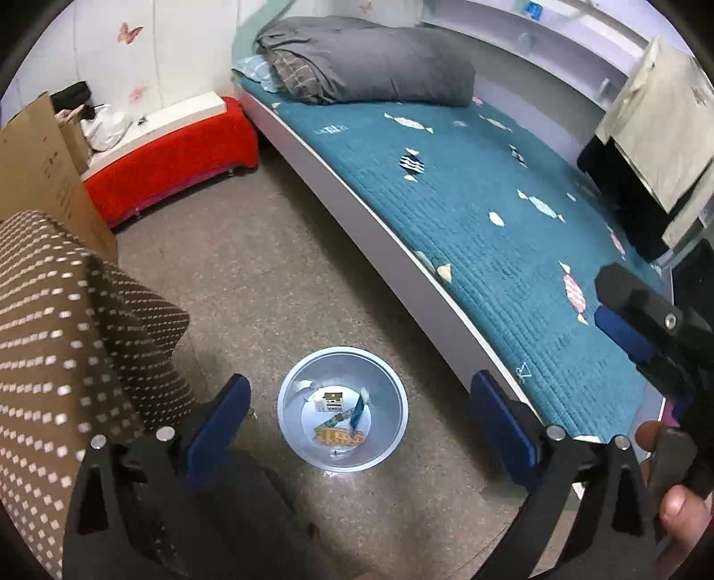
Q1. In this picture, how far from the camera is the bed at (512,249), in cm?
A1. About 51.1 cm.

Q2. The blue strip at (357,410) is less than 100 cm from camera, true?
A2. yes

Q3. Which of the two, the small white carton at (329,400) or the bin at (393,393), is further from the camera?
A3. The small white carton.

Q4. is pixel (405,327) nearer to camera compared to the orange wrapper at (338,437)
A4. no

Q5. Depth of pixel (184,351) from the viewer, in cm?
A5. It's 71.5 cm away.

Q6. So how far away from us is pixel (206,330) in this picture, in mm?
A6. Looks like 762 mm.

